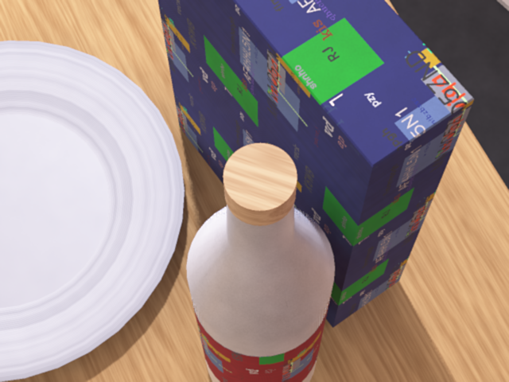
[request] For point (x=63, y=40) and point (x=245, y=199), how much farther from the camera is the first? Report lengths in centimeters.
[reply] ~38.0 centimetres
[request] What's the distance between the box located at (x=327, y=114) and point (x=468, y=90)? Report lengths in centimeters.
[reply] ~124.1 centimetres
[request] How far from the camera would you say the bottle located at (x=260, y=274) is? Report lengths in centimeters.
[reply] ~46.1 centimetres
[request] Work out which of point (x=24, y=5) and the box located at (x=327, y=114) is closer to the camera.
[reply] the box located at (x=327, y=114)
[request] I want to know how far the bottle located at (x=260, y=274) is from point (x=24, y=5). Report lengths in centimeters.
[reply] ~42.3 centimetres
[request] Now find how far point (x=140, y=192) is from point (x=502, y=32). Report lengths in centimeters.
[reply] ~112.5 centimetres
